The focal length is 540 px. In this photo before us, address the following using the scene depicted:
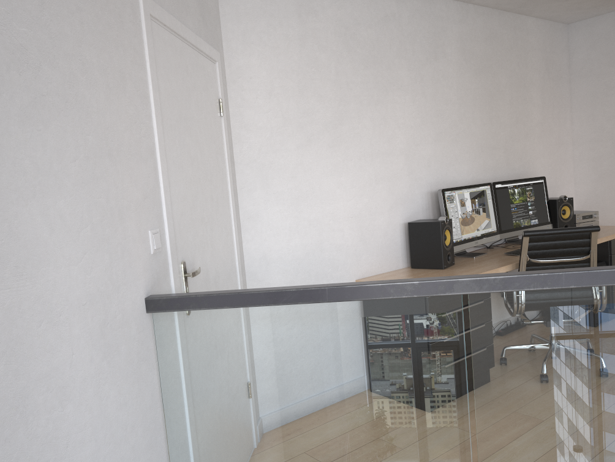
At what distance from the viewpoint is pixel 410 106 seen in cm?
388

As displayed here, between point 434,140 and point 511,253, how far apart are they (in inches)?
39.8

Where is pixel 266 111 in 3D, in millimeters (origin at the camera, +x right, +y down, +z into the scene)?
(-235, -689, 3136)

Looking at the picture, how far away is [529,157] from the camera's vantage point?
486 centimetres

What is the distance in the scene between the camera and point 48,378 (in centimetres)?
123

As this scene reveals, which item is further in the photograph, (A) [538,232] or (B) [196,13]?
(A) [538,232]

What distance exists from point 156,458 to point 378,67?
2.84m

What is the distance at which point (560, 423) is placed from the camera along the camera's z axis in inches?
65.1

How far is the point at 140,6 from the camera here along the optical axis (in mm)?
1892

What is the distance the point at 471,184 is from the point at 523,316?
2865mm

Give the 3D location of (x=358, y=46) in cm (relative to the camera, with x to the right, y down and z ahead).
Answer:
(33, -121, 356)

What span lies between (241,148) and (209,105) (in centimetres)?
45

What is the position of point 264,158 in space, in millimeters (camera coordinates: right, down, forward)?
(-246, -417, 3135)

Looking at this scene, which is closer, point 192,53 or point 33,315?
point 33,315

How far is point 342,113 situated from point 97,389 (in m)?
2.49

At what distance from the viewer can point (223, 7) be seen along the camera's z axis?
295 centimetres

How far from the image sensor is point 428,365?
1685 mm

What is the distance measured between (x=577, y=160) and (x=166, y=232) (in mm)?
4662

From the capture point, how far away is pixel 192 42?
2.41 meters

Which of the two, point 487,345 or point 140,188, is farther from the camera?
point 140,188

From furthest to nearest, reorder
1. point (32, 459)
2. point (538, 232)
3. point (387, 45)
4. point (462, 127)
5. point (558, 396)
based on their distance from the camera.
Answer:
1. point (462, 127)
2. point (387, 45)
3. point (538, 232)
4. point (558, 396)
5. point (32, 459)

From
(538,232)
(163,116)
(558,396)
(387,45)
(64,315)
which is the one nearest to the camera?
(64,315)

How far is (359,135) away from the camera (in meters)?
3.58
